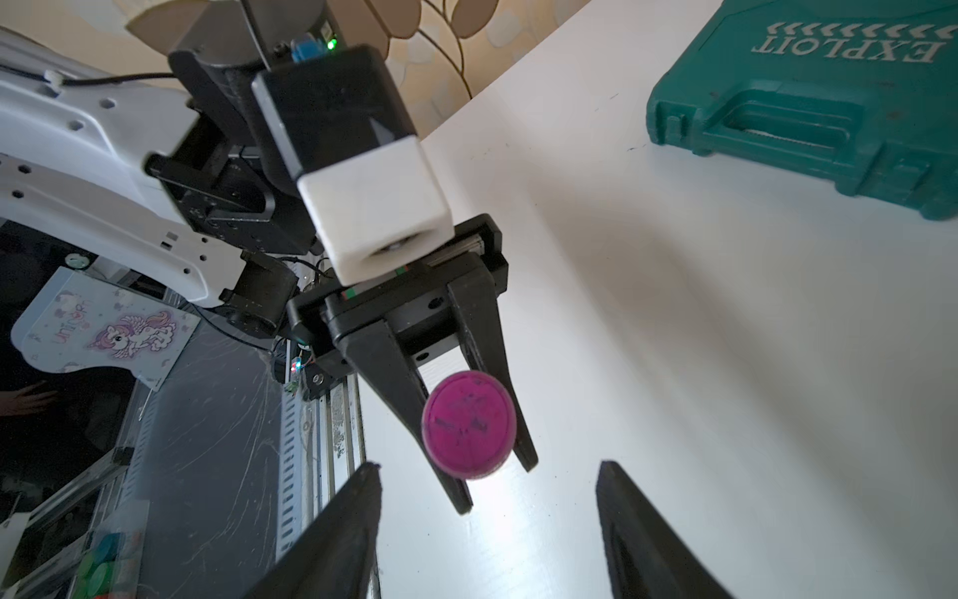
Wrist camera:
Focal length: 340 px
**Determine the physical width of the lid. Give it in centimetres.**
about 3.5 centimeters

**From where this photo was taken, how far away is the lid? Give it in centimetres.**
about 12.3 centimeters

